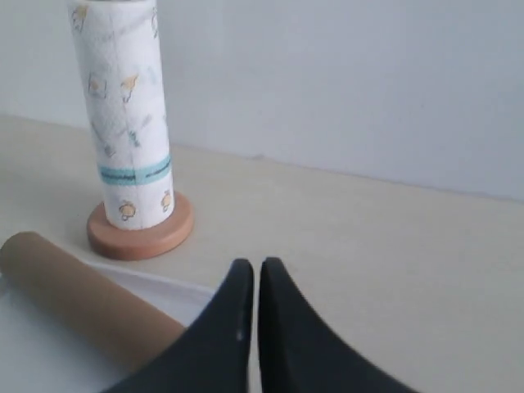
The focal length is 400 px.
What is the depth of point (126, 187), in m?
0.448
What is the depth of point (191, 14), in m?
0.594
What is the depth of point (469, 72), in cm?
51.6
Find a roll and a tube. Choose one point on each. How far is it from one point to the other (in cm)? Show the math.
Roll: pixel (124, 106), depth ≈ 40.4 cm
Tube: pixel (82, 298), depth ≈ 35.9 cm
Difference in the image plane ≈ 17.9 cm
Depth difference = 40.4 - 35.9 = 4.5 cm
Total distance = √(difference in the image plane² + depth difference²) = √(17.9² + 4.5²) = 18.5 cm
